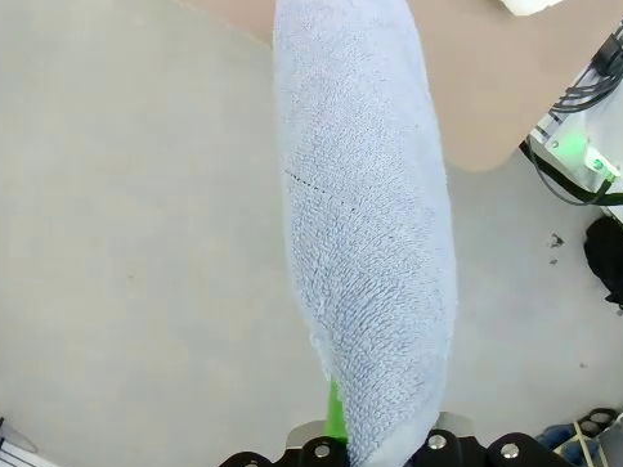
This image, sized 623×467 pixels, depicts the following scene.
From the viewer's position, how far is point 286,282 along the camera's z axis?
1718 millimetres

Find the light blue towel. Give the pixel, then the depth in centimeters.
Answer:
[363,243], 12.6 centimeters

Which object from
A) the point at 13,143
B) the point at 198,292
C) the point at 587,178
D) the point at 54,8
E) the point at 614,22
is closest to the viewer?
the point at 614,22

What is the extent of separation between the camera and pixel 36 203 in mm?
1558

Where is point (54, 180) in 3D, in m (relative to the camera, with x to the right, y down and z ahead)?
(-0.925, -0.201, 1.505)

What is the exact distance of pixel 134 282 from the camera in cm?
174.1

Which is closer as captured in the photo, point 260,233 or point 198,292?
point 260,233

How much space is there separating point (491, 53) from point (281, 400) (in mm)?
1973

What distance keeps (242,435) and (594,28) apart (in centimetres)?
238.5

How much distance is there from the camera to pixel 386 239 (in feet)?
0.413

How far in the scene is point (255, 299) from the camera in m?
1.765

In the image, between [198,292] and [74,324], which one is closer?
[198,292]

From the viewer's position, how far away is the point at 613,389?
82.81 inches

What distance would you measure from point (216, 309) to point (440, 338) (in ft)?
5.758

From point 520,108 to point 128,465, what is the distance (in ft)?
9.891

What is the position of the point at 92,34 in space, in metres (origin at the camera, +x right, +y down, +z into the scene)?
(-0.670, -0.614, 1.230)

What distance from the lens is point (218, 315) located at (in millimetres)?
1821

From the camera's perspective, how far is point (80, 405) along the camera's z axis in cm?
224.7
